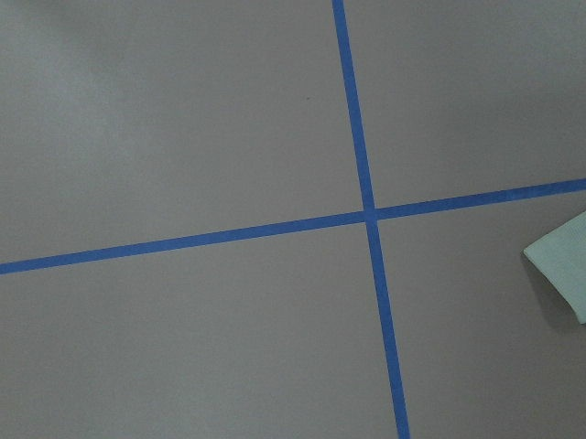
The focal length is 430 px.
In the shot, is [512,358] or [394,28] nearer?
[512,358]

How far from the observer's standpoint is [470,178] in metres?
0.364

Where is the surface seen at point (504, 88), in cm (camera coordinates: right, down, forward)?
(18.2, -11.6, 36.7)

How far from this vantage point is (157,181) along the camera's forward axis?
1.296 ft

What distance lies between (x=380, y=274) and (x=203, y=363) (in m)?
0.175

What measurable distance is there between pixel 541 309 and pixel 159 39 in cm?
41.7

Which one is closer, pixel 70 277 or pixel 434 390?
pixel 434 390

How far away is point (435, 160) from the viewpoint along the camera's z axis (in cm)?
36.9

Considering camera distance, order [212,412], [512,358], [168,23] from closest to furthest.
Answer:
[512,358], [212,412], [168,23]

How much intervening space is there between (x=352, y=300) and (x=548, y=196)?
0.186 meters

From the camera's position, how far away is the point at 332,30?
15.23 inches

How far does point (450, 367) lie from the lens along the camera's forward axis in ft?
1.166

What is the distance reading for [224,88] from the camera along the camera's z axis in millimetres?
394

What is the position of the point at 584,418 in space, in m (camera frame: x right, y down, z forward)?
(0.235, 0.159, 0.341)

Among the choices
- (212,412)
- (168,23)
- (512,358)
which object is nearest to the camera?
(512,358)

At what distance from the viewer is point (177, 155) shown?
0.395 meters

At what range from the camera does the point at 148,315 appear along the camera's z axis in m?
0.387

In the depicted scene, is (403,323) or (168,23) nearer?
(403,323)

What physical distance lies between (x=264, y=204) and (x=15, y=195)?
0.244 meters

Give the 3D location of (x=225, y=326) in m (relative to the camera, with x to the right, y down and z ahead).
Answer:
(-0.060, 0.093, 0.379)

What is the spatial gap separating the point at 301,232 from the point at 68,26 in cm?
30.7

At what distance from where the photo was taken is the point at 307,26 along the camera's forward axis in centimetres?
39.0

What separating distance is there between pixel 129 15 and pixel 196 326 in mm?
303
